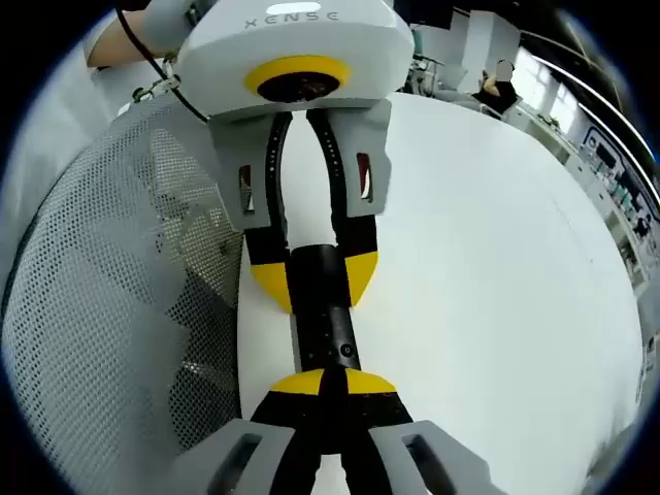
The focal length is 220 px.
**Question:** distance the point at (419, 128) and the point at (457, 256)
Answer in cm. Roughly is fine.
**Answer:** 31 centimetres.

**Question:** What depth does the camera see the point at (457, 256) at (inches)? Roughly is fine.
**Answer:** 8 inches.

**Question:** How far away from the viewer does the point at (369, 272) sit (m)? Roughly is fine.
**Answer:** 0.15 metres.

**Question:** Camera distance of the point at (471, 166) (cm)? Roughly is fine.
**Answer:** 29 centimetres.

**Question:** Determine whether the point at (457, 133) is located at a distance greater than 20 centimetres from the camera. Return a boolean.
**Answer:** True

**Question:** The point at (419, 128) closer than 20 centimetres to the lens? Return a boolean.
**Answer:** False

